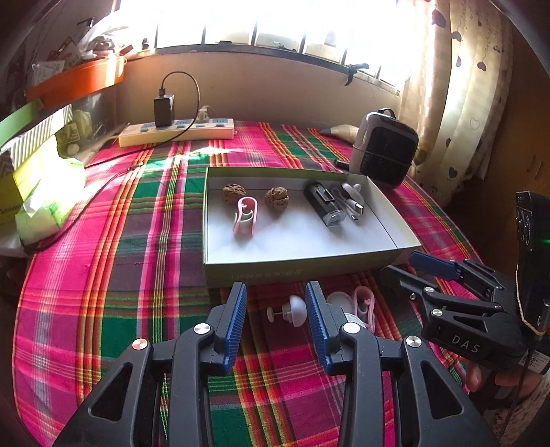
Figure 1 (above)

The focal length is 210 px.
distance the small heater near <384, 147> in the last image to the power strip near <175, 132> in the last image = 0.394 m
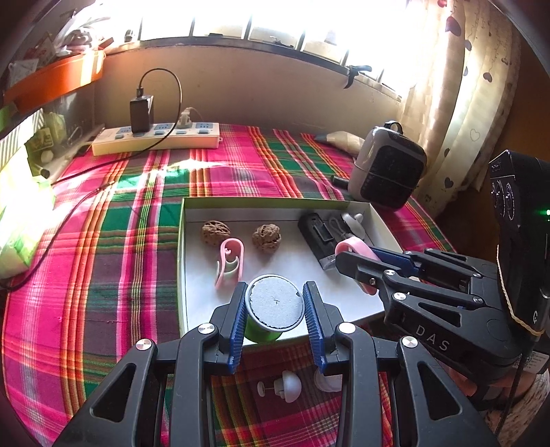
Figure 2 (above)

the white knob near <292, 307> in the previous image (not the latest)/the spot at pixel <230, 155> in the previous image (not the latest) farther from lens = The spot at pixel <230, 155> in the previous image (not the latest)
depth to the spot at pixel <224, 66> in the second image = 0.388 m
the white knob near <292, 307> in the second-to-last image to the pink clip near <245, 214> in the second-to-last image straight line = 0.115 m
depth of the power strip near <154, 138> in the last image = 0.297 m
